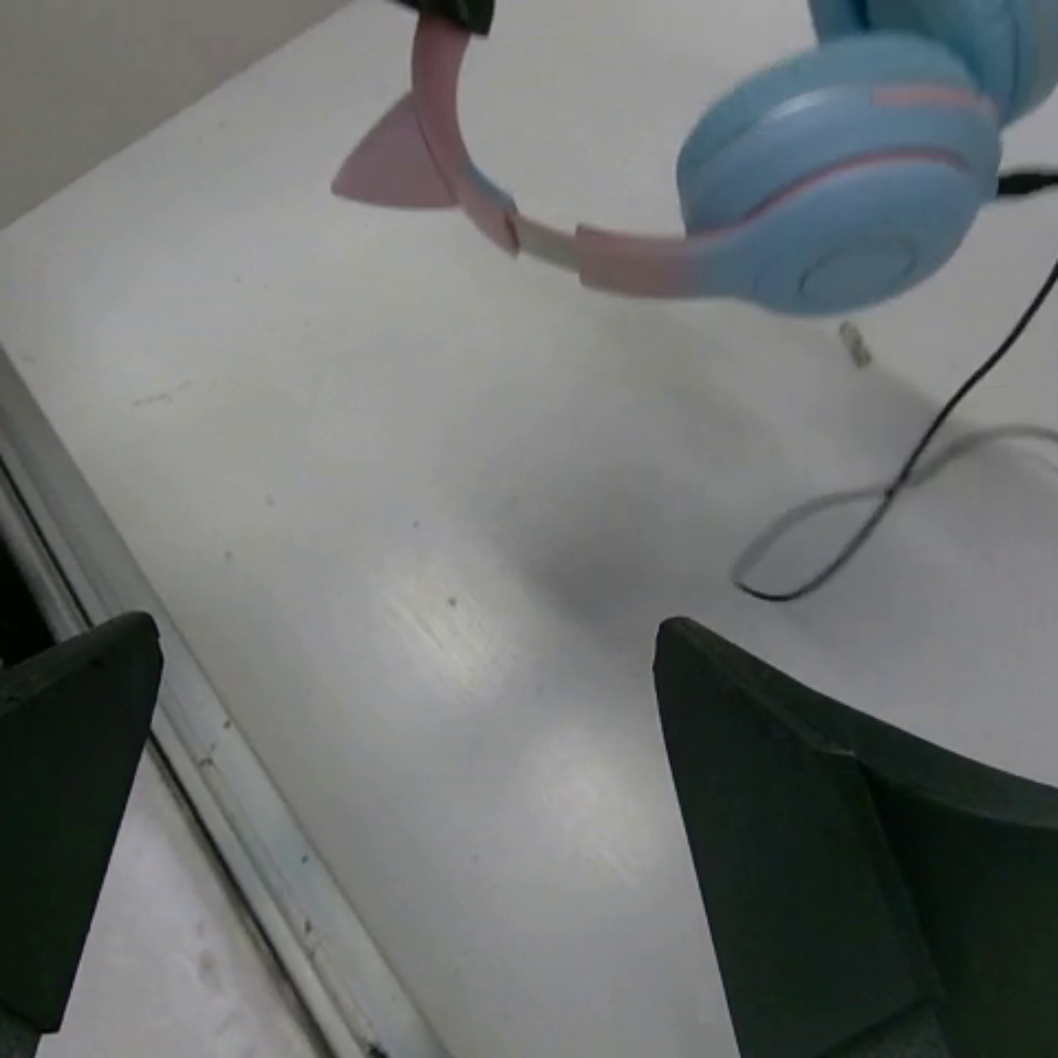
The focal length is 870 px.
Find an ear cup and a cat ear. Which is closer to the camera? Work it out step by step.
Ear cup: pixel (1012, 42), depth ≈ 23.5 cm
Cat ear: pixel (389, 170), depth ≈ 31.8 cm
Depths: 23.5 < 31.8
Answer: ear cup
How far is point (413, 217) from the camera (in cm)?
59.5
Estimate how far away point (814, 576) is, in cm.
41.2
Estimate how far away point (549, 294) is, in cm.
53.5
